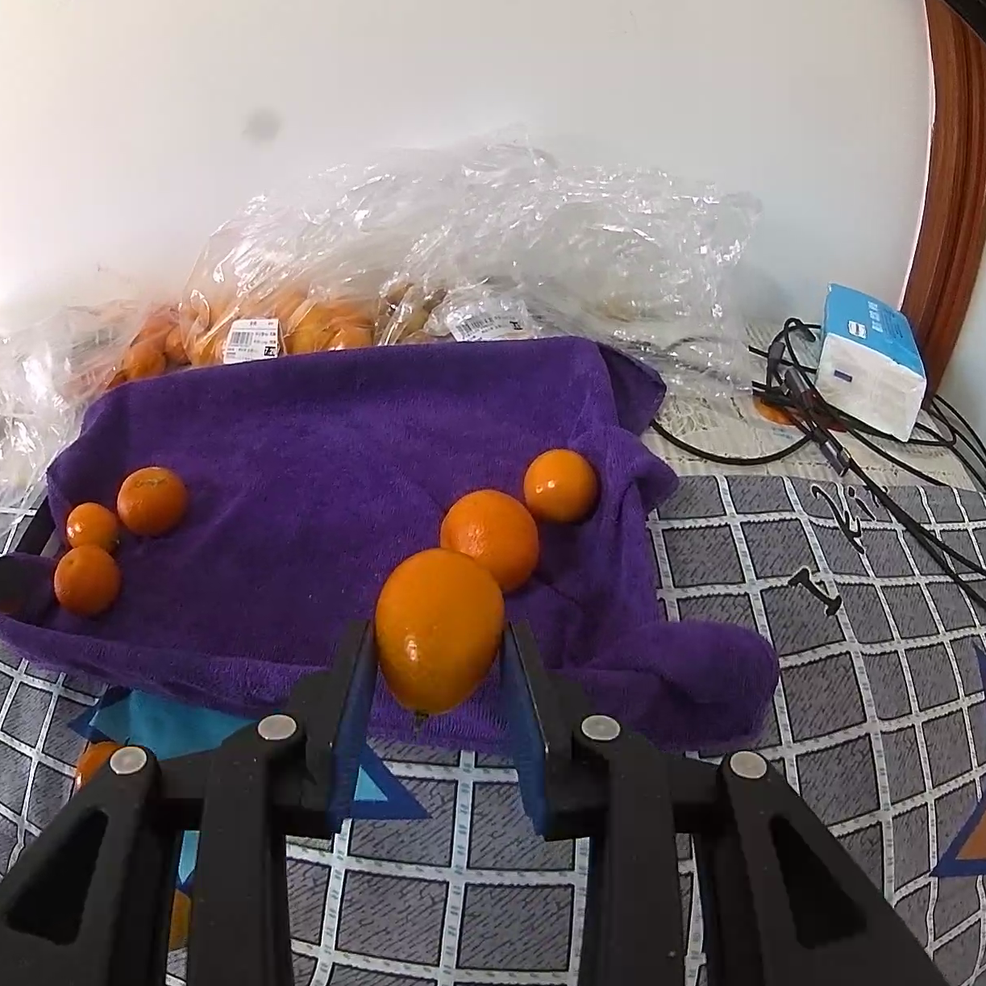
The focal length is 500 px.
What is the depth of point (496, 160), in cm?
30.6
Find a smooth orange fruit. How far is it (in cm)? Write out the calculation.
Position in the image: (438, 613)
Edge pixels: (438, 549), (438, 713)
Apparent span = 713 - 549 = 164 px
Actual span ~ 3.9 cm
Distance from the camera = focal length * actual span / apparent span = 500 * 3.9 / 164 = 11.9 cm
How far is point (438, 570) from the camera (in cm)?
11.8
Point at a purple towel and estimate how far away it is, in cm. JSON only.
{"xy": [322, 471], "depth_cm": 26.8}
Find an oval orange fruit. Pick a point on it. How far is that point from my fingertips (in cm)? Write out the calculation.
Where the fingertips would meet: pixel (441, 646), depth ~ 12.9 cm
Oval orange fruit: pixel (559, 485), depth ~ 21.3 cm
Ahead = object depth - fingertip depth = 21.3 - 12.9 = 8.4 cm
Right of the fingertips ~ 5.2 cm
Down from the fingertips ~ -4.7 cm
Total distance = sqrt(ahead**2 + right**2 + down**2) = sqrt(8.4**2 + 5.2**2 + (-4.7)**2) = 10.9 cm
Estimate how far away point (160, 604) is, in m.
0.22
